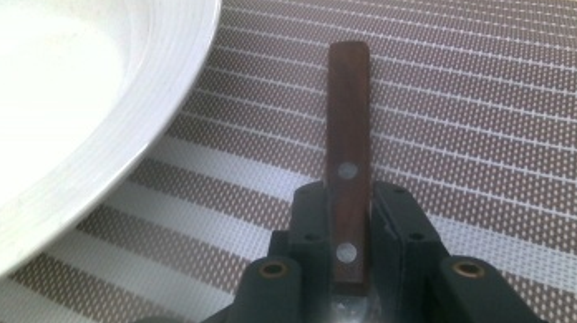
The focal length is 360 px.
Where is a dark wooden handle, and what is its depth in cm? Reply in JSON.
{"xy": [349, 53], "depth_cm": 11.6}
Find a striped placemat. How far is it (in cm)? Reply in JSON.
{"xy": [491, 101], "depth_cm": 13.0}
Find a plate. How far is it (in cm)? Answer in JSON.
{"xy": [85, 58], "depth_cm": 15.4}
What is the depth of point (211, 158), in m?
0.131
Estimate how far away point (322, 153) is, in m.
0.128
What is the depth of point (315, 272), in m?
0.069
